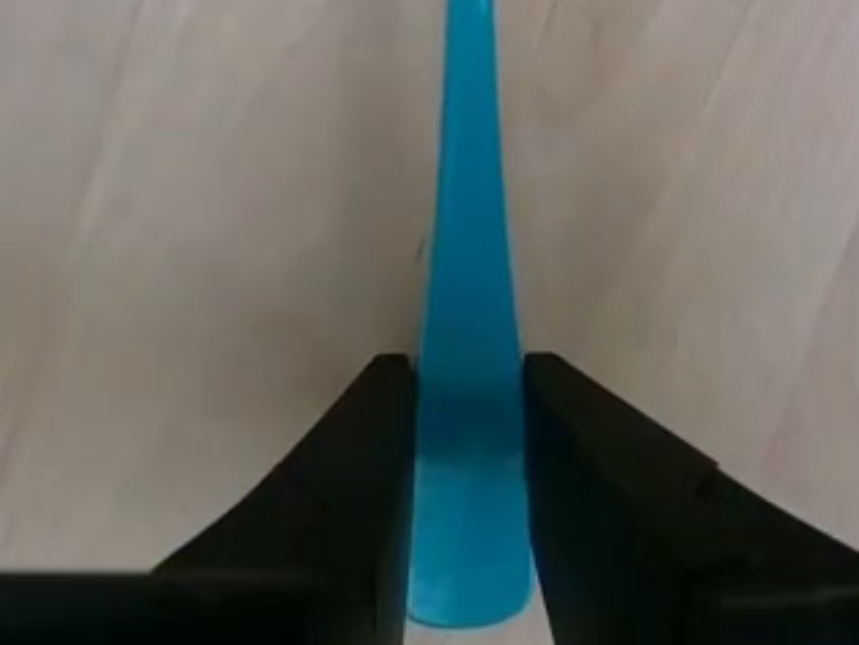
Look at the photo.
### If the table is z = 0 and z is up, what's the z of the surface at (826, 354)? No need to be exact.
Roughly 0 mm.

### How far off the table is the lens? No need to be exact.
Roughly 110 mm.

